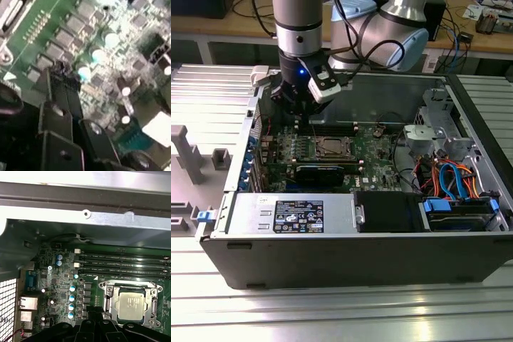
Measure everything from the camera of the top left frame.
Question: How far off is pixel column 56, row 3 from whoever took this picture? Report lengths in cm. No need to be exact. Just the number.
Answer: 20

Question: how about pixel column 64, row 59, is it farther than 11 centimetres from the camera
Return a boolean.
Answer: true

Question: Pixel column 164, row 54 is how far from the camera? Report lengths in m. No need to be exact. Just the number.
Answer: 0.21

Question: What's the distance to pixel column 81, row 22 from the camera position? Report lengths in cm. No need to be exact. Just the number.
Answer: 20

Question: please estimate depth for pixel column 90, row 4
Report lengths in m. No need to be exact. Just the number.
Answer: 0.20

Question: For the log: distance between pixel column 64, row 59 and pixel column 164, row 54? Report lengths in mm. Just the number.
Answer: 60

